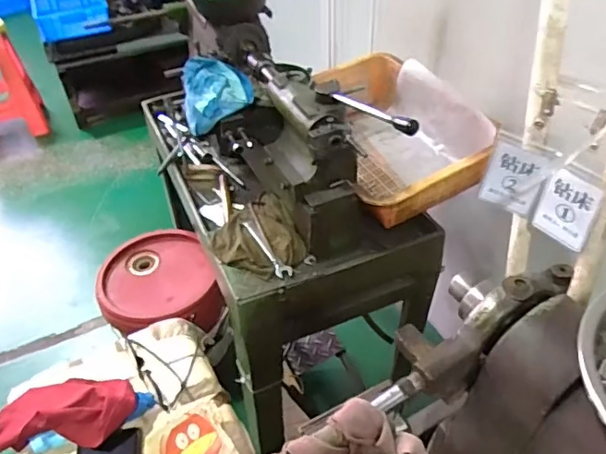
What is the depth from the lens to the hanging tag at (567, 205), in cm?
57.5
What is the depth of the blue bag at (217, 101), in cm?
88.6
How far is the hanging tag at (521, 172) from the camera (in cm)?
61.0
